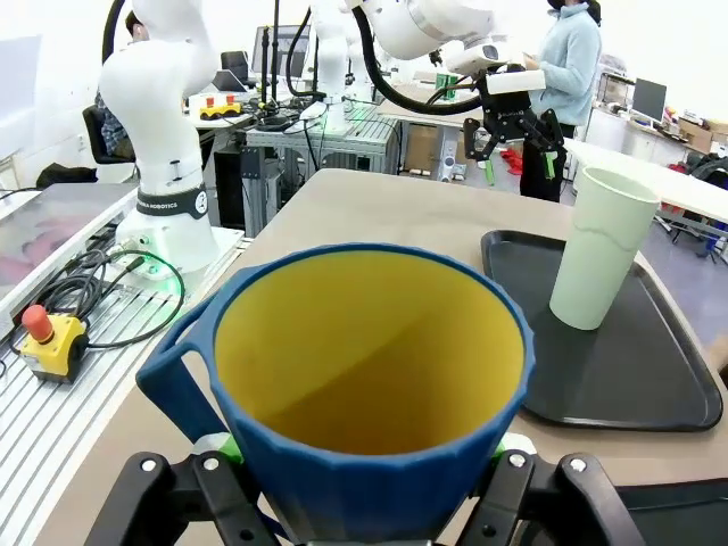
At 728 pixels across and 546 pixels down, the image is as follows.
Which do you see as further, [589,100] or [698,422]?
[589,100]

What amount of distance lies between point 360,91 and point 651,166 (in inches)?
65.79

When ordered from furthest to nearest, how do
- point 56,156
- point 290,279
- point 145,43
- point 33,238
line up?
point 56,156 → point 33,238 → point 145,43 → point 290,279

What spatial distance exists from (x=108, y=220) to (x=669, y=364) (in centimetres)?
98.7

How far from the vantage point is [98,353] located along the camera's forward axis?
0.51 meters

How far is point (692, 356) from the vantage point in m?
0.36

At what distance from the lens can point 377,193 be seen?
26.84 inches

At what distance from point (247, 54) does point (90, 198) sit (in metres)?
3.31

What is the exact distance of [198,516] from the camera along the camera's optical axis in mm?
89

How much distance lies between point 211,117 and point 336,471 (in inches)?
75.31

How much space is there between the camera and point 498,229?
606 millimetres

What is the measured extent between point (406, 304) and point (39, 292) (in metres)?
0.73

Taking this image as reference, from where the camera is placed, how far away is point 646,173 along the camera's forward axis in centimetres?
117.8

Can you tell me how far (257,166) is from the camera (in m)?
1.72

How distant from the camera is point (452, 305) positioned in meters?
0.12

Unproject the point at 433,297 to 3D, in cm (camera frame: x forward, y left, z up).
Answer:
(12.3, -2.1, -0.4)

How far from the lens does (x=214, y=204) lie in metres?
2.25

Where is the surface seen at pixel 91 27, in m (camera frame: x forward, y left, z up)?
(2.171, 2.082, 1.943)

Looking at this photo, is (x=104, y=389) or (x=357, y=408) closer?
(x=357, y=408)

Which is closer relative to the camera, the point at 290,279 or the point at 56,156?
the point at 290,279

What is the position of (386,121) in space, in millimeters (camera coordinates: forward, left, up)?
(1907, -104, 794)

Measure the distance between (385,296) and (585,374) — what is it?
309 mm

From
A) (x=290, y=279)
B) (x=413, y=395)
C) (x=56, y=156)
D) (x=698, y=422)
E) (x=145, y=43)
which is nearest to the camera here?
(x=290, y=279)
